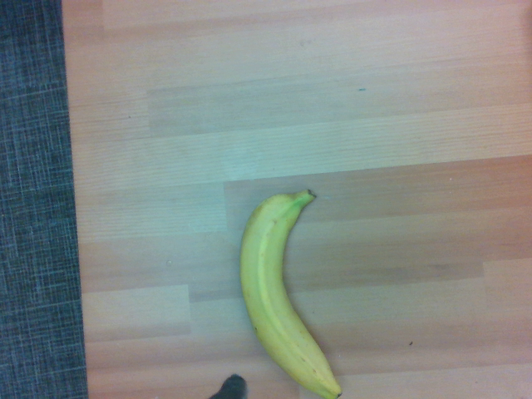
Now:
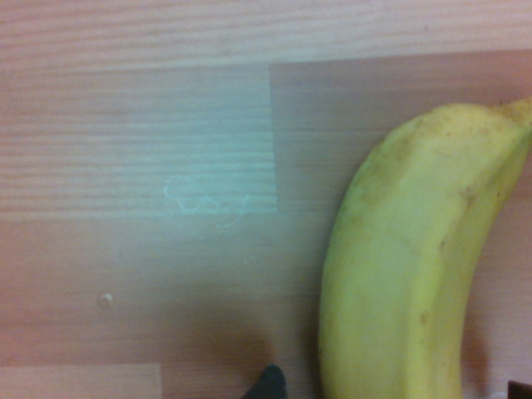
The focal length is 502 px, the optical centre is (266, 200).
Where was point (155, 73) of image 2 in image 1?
[184, 186]
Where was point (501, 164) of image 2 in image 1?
[286, 211]
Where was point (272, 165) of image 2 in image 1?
[224, 214]
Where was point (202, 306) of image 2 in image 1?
[202, 263]
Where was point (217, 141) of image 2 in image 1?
[205, 207]
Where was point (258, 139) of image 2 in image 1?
[219, 206]
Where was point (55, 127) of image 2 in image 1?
[151, 205]
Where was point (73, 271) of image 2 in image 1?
[158, 253]
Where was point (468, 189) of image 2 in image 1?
[275, 219]
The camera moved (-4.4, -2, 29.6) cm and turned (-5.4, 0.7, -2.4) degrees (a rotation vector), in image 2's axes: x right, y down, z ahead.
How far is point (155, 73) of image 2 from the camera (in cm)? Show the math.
Match in image 1: (184, 186)
Lens distortion: small
Without the rotation = (184, 186) rotated by (5.4, -0.7, 2.4) degrees = (179, 135)
Shift in y = 135 − 73 = 62 px
Pixels from centre = 135 − 200 = -65 px
Depth = (focal length × move down − pixels from centre × move ahead) / shift = (502 × (-2) − (-65) × 29.6) / 62 = (-1004 − (-1924)) / 62 = 920 / 62 = 14.8 cm
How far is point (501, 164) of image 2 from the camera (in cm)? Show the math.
Match in image 1: (286, 211)
Lens distortion: small
Without the rotation = (286, 211) rotated by (5.4, -0.7, 2.4) degrees = (280, 164)
Shift in x = 280 − 501 = -221 px
Pixels from centre = 280 − 266 = 14 px
Depth = (focal length × move right − pixels from centre × move ahead) / shift = (502 × (-4.4) − 14 × 29.6) / (-221) = (-2208.8 − 414.4) / (-221) = -2623.2 / (-221) = 11.9 cm
